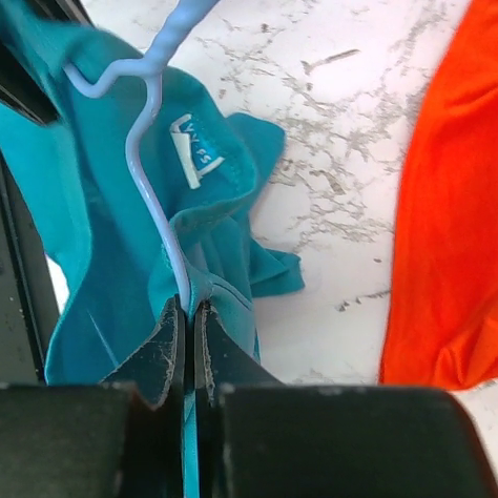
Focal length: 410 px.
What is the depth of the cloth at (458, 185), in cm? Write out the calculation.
Actual size ≈ 35.8 cm
Opposite edges: (458, 29), (458, 388)
Size in the image = 388 − 29 = 359 px
Depth = focal length × actual size / size in the image = 410 × 35.8 / 359 = 40.9 cm
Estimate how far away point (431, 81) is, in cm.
41.2
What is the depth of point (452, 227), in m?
0.399
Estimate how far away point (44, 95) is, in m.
0.134
